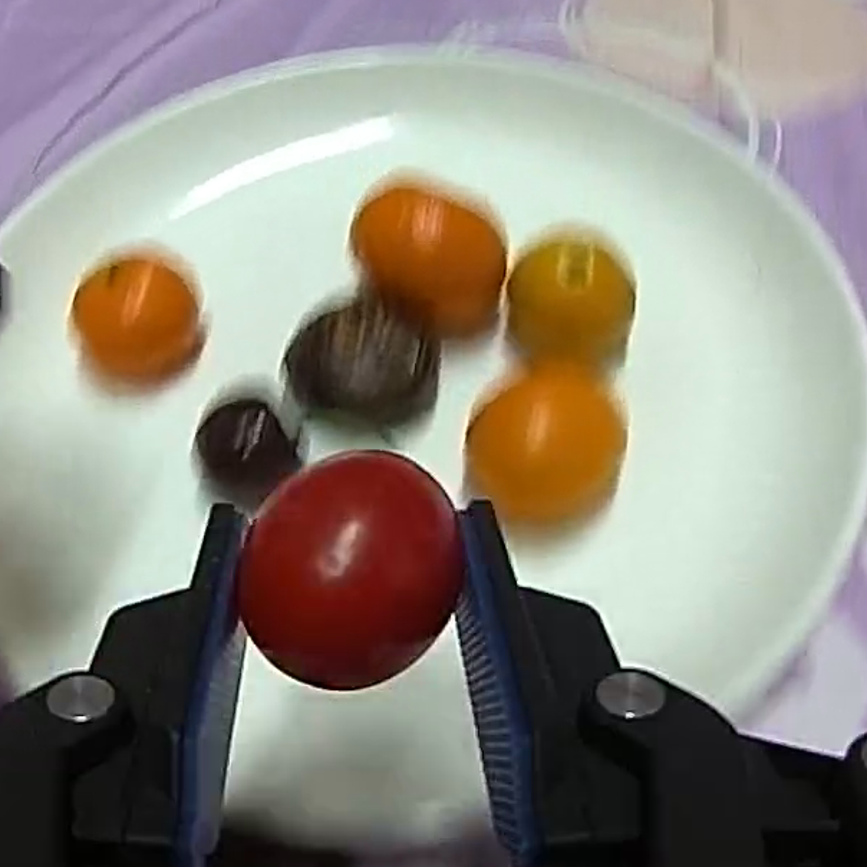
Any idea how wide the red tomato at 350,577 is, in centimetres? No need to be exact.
around 3 centimetres

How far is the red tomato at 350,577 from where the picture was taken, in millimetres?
around 100 millimetres

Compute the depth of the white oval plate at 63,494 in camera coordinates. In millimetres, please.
around 226 millimetres

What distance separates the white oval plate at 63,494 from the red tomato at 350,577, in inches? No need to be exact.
around 6 inches

